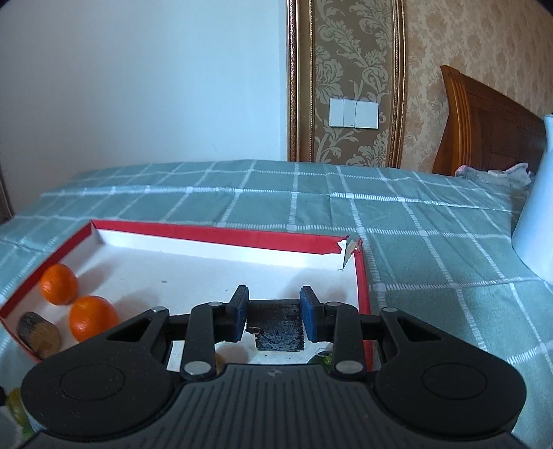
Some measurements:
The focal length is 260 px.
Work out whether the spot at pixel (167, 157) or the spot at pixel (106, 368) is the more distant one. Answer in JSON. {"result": "spot at pixel (167, 157)"}
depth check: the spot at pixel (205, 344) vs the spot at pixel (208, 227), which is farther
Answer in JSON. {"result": "spot at pixel (208, 227)"}
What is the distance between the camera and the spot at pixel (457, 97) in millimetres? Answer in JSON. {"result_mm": 702}
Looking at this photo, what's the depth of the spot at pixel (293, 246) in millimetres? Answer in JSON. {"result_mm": 245}
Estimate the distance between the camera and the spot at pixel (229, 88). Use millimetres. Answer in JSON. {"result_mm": 723}
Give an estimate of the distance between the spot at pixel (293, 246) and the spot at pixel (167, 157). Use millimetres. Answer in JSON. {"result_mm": 727}
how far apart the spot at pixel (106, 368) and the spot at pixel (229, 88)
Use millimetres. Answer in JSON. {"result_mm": 837}
